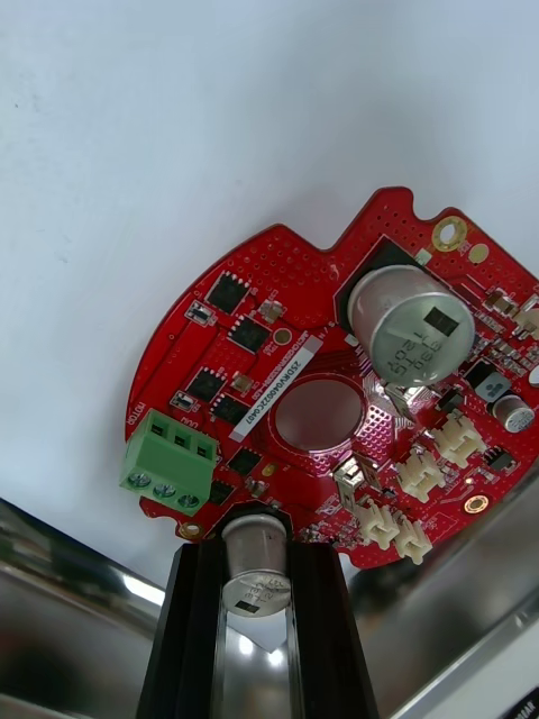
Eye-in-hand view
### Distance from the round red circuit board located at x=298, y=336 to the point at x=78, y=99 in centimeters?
about 6.3 centimeters

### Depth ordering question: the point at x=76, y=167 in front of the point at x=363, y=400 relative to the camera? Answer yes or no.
yes

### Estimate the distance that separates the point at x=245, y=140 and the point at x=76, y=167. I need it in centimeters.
about 3.3 centimeters

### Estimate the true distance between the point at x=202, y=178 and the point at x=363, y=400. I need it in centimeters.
about 6.2 centimeters

